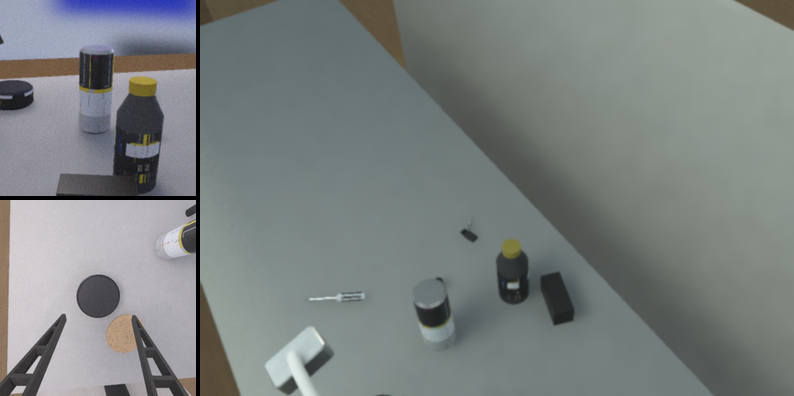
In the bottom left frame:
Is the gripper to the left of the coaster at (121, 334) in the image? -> yes
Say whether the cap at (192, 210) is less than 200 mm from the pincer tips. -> no
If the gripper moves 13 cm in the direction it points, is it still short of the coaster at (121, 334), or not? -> no
